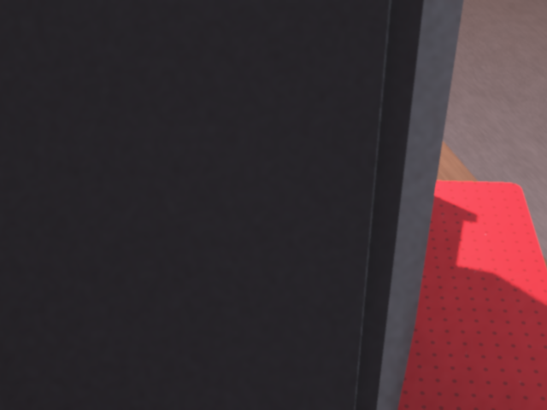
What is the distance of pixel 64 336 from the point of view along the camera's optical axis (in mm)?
349

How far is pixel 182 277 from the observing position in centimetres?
30.2

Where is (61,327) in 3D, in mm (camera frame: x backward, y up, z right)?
(-346, -55, -95)

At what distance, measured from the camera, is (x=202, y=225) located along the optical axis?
0.282 m

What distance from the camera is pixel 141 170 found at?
27.4 cm

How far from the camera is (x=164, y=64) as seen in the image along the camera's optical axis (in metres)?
0.243

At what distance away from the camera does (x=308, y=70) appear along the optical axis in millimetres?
230

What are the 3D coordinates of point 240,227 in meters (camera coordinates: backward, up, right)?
(-0.277, -0.008, -0.012)

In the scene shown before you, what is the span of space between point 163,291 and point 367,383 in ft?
0.297

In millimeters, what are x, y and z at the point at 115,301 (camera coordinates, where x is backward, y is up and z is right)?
(-323, -40, -66)

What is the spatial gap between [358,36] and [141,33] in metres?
0.068

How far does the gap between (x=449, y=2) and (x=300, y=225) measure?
13.6cm

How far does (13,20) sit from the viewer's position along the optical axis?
25.0cm

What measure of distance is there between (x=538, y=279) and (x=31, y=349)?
1.634 feet

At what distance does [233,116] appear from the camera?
248 mm

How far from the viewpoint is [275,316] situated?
30.0cm
